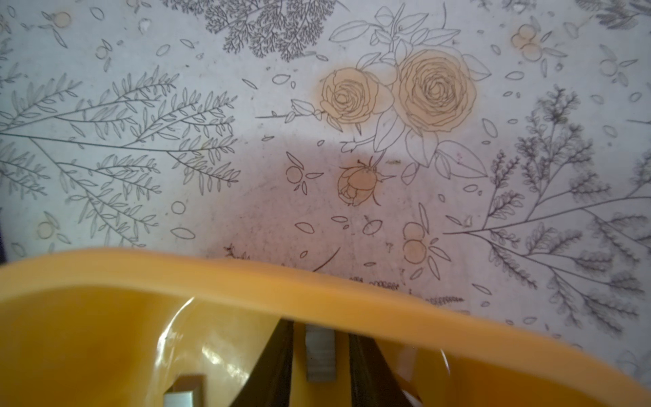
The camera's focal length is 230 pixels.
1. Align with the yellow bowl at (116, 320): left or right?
Left.
